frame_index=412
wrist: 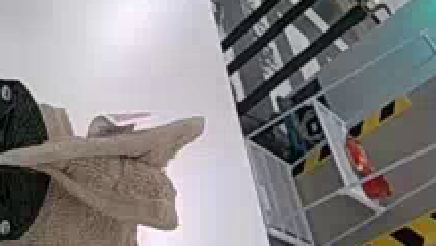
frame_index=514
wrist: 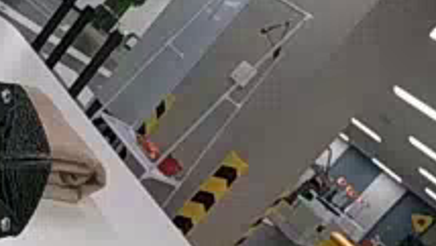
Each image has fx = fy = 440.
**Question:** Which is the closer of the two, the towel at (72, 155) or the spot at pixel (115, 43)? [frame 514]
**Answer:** Going with the towel at (72, 155).

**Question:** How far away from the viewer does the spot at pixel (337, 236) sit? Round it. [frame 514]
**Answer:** 4.1 meters.

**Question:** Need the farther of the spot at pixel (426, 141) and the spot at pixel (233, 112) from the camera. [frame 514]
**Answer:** The farther one is the spot at pixel (426, 141).

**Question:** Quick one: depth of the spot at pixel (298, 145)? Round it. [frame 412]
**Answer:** About 2.6 meters from the camera.

